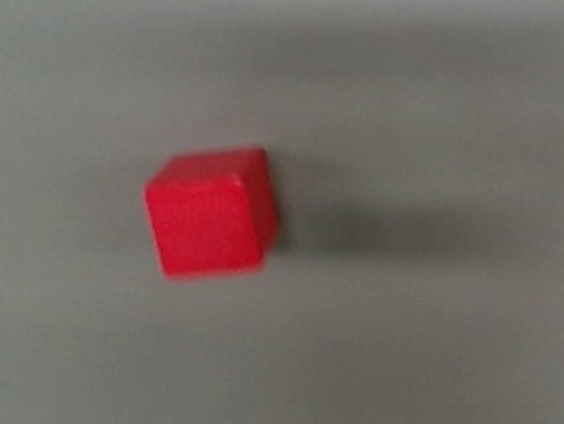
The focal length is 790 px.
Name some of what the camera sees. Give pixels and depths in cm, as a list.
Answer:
- red block (212, 213): 37.2 cm

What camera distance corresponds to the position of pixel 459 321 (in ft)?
1.405

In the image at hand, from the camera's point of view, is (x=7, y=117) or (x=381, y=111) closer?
(x=381, y=111)

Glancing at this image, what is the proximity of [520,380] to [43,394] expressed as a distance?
0.912ft

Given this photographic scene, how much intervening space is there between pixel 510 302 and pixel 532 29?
0.148 metres

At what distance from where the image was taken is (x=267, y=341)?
45.3cm

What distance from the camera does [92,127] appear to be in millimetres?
421

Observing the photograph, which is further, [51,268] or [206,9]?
[51,268]

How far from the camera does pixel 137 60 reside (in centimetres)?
40.3

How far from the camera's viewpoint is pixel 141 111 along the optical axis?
41.4 centimetres

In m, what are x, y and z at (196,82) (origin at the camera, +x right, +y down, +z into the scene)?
(-0.042, -0.065, 0.403)

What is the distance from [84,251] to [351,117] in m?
0.166

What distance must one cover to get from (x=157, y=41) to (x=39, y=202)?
0.371ft

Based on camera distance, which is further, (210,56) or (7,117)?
(7,117)

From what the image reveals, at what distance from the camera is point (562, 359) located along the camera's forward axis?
427mm

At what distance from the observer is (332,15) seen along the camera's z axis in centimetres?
37.8

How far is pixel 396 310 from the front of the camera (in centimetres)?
43.2

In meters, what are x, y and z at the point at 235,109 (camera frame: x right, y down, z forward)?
(-0.023, -0.052, 0.405)
